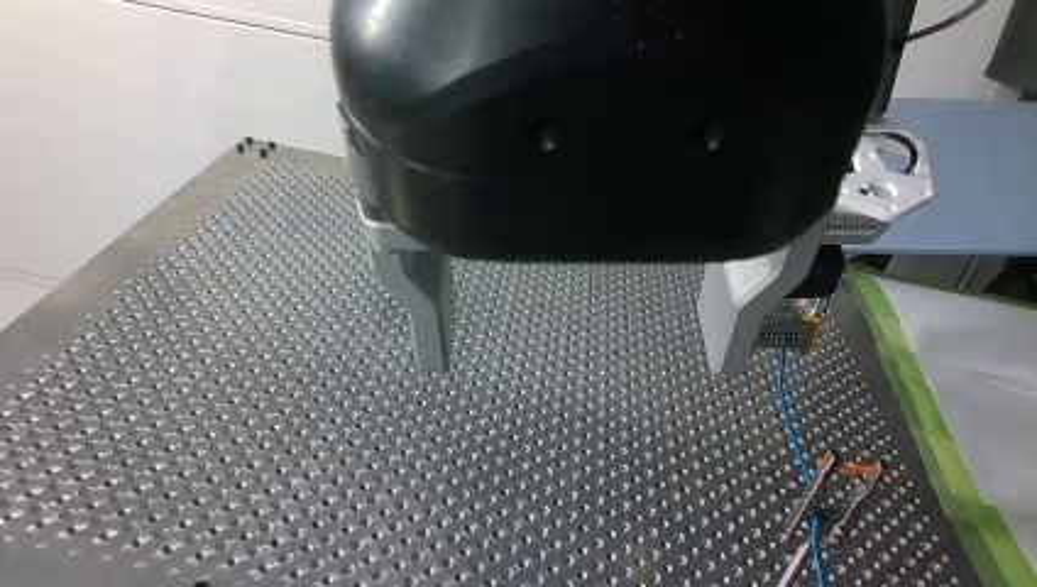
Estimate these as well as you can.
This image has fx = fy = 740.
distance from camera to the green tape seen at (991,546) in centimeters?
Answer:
approximately 59.1 centimeters
